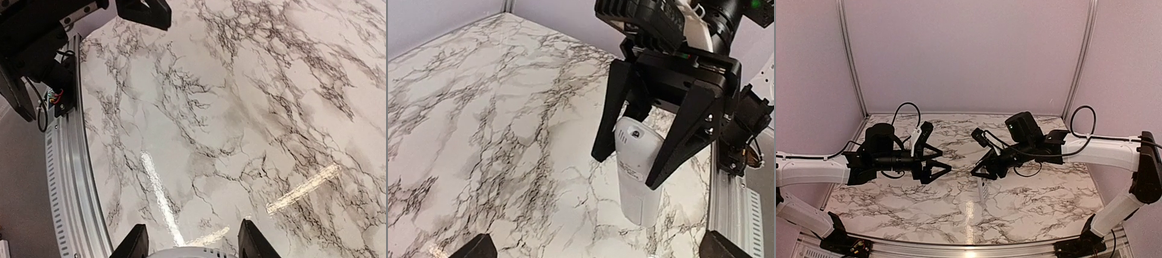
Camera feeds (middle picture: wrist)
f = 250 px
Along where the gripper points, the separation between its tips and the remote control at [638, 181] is 0.093 meters.
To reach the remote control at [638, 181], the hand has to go right.
